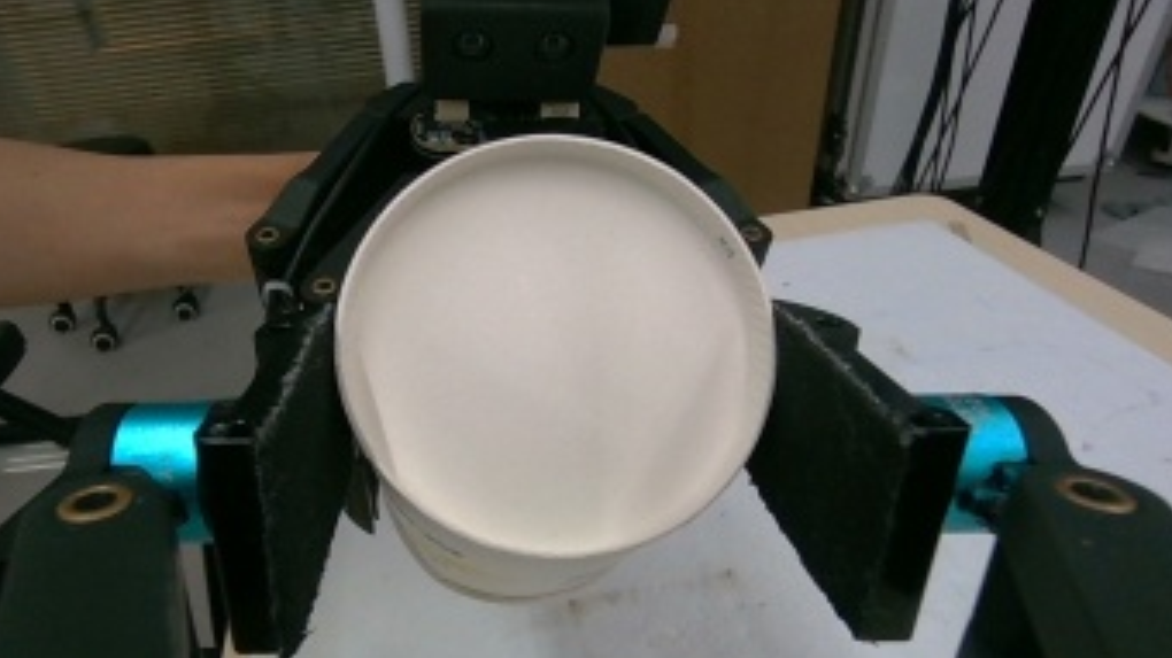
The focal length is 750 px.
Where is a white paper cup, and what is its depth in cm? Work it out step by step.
Position in the image: (556, 325)
Endpoints: (368, 446), (750, 255)
Apparent span = √((750 − 368)² + (446 − 255)²) = 427 px
Physical span ≈ 5.4 cm
Depth = focal length × physical span / apparent span = 750 × 5.4 / 427 = 9.5 cm
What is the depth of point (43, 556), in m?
0.06
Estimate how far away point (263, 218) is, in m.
0.18
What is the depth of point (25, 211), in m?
0.31
